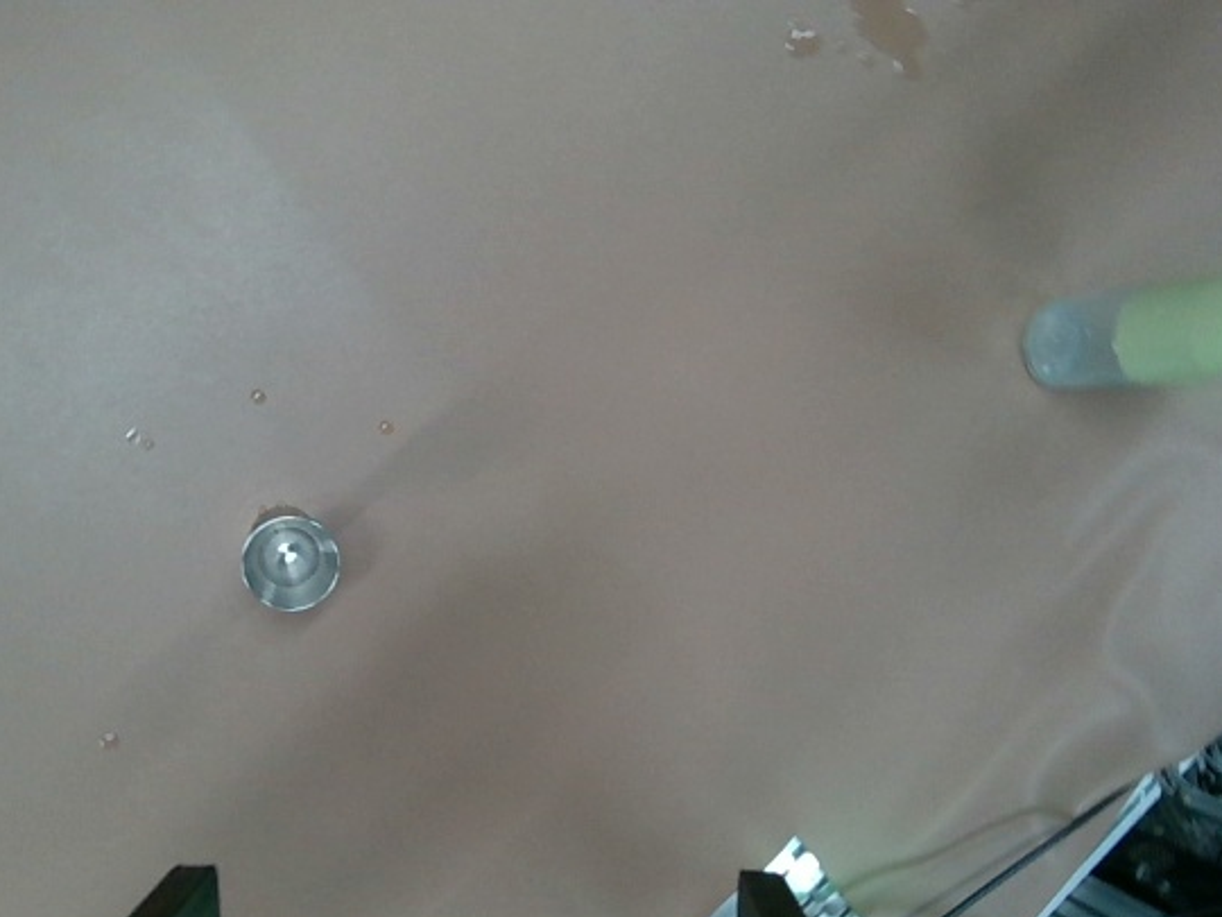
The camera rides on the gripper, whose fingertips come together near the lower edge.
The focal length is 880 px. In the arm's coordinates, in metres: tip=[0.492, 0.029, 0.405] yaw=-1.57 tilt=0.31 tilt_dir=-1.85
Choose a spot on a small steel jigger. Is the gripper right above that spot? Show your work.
Small steel jigger: pixel (293, 562)
Where the gripper would land: (331, 546)
Gap right in the image ≈ -0.026 m
Gap up in the image ≈ 0.011 m
Image right, in the arm's axes = (cos(yaw), sin(yaw)) = (cos(-1.57), sin(-1.57)) = (0.001, -1.000)
Image up, in the arm's axes = (-sin(yaw), cos(yaw)) = (1.000, 0.001)
Move = gap right · image right + gap up · image up = -0.026 · (0.001, -1.000) + 0.011 · (1.000, 0.001) = (0.011, 0.026) m
New position = tip + move = (0.492, 0.029) + (0.011, 0.026) = (0.503, 0.055) m
Length of the move = √(0.011² + 0.026²) = 0.028 m
Lined up (within 0.02 m)? 0.028 ≥ 0.02, so no
